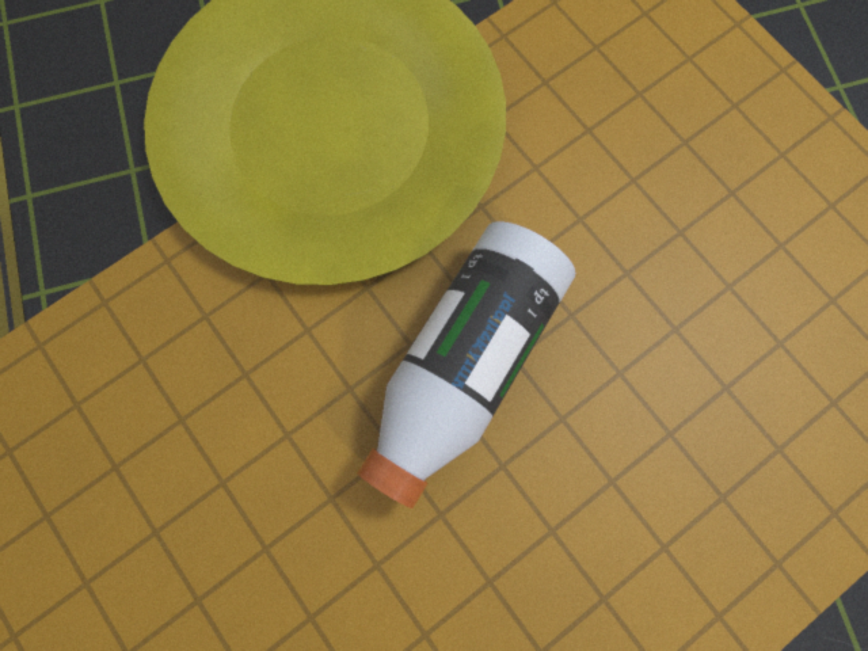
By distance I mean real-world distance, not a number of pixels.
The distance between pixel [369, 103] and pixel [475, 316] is 15.3 cm.
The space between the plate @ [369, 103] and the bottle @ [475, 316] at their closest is 1.5 cm.
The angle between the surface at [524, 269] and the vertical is 84 deg.
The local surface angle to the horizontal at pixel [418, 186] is 22 deg.
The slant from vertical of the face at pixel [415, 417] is 63 deg.
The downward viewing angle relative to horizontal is 77 deg.
